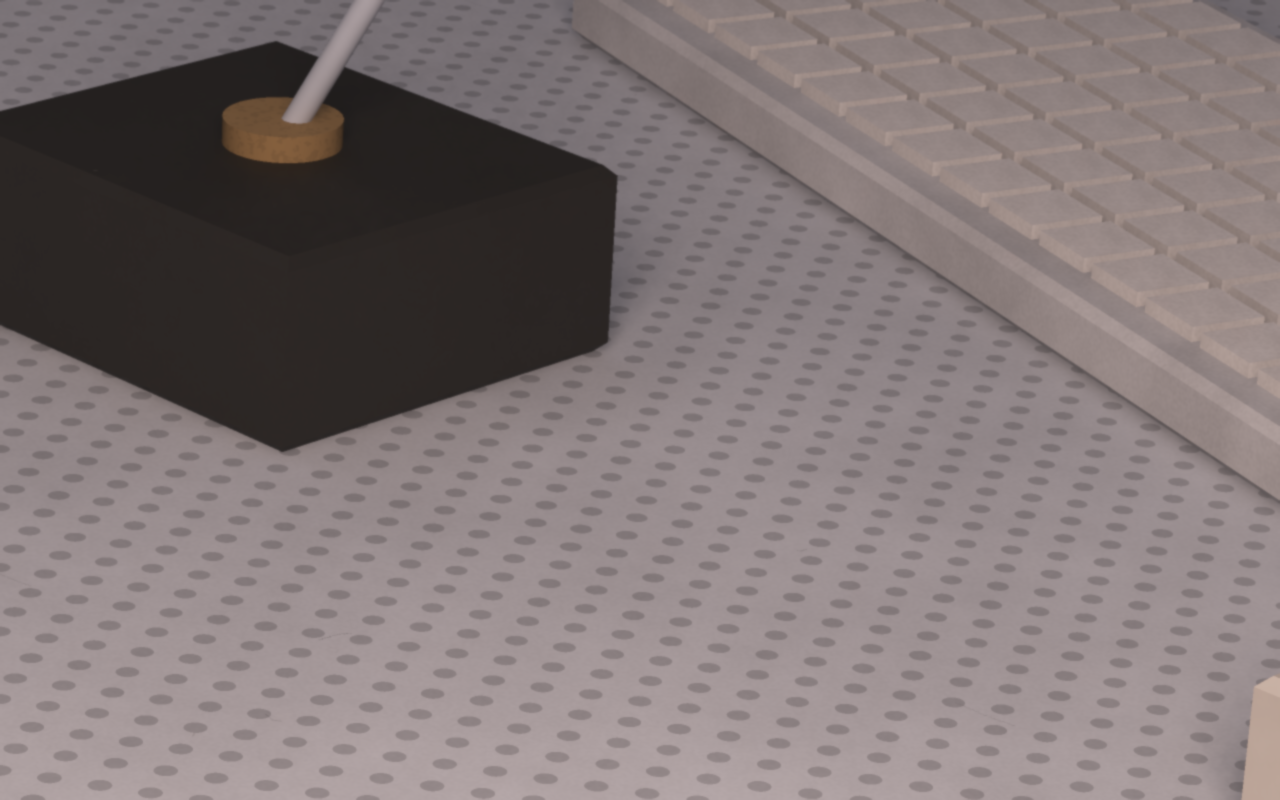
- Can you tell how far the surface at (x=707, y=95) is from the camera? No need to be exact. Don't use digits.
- One thousand one hundred twenty-nine millimetres.
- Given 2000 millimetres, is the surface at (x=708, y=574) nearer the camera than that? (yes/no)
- Yes.
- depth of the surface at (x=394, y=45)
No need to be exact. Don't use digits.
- One thousand one hundred seventy-one millimetres.
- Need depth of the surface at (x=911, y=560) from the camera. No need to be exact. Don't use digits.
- Nine hundred twenty-six millimetres.
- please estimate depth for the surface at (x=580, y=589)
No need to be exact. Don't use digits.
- Nine hundred six millimetres.
